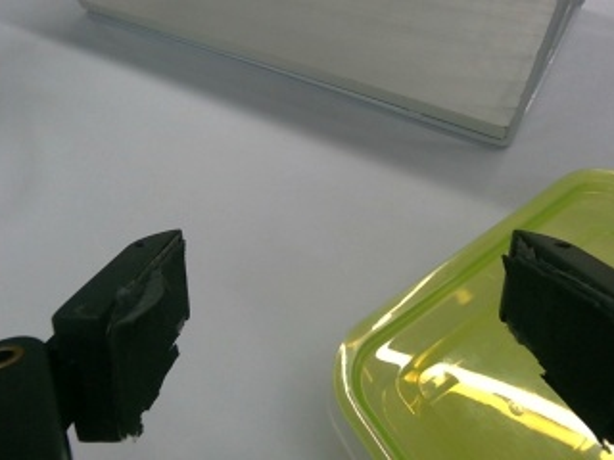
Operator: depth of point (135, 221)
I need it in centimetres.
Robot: ~25.5 cm.
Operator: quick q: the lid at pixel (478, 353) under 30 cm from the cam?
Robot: Yep.
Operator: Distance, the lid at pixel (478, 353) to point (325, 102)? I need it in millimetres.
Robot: ~189 mm.
